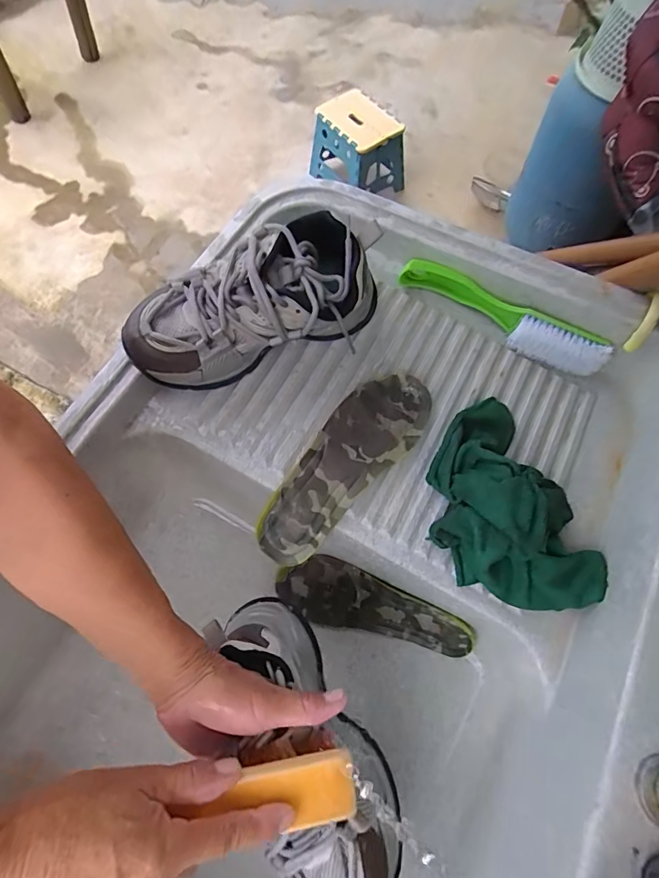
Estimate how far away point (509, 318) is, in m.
0.461
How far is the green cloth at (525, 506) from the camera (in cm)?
39.2
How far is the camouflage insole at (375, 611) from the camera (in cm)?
49.4
